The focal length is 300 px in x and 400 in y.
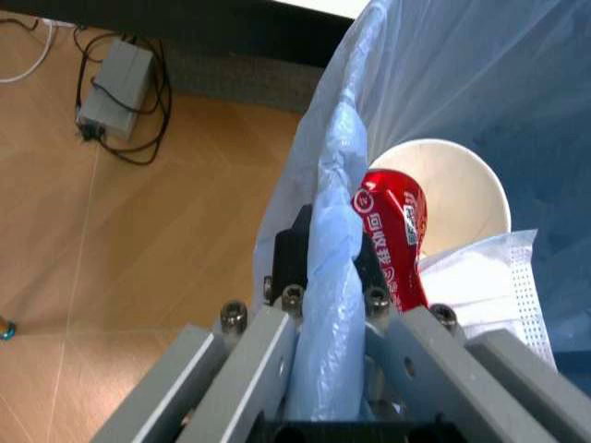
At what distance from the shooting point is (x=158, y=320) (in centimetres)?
79.6

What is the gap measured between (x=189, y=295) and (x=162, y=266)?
99 millimetres

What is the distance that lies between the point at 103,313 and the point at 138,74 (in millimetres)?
561

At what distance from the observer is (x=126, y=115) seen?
0.904 meters

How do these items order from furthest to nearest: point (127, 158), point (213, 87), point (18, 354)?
1. point (213, 87)
2. point (127, 158)
3. point (18, 354)

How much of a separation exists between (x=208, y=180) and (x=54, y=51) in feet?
1.928

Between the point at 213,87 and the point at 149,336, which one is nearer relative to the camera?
the point at 149,336

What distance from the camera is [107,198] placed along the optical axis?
2.813 ft

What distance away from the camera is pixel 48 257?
2.533 feet

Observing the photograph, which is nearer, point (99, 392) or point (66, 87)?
point (99, 392)

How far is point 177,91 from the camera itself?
1.025 meters

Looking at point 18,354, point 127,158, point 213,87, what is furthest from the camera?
point 213,87

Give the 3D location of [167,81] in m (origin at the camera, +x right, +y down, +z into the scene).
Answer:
(-0.438, -0.364, 1.025)

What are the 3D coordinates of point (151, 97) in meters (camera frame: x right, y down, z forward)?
(-0.476, -0.313, 0.990)

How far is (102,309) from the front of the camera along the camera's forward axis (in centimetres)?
76.9

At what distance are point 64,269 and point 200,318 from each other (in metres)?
0.362

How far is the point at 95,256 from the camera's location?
2.632 feet

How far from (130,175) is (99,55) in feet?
1.176

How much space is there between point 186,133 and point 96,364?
1.847 feet

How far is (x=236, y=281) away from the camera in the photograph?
88.3 cm

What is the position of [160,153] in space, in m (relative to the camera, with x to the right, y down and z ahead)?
(-0.426, -0.164, 0.943)

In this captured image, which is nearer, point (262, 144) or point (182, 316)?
point (182, 316)

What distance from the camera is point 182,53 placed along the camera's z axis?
0.934 meters
